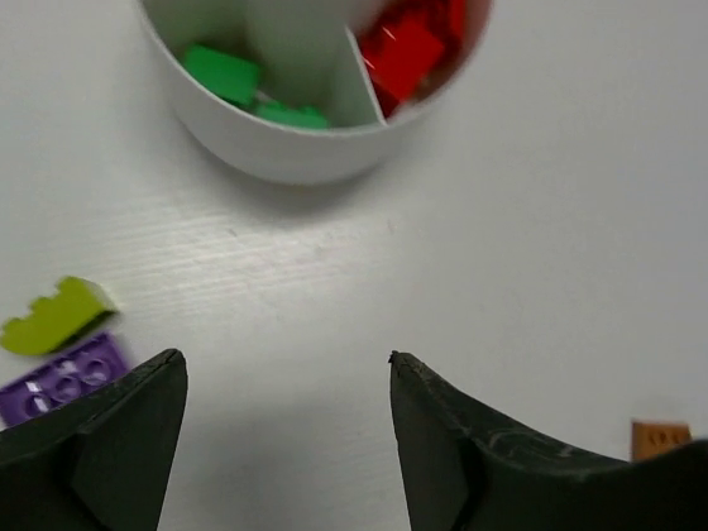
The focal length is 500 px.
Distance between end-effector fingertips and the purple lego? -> ~13.5 centimetres
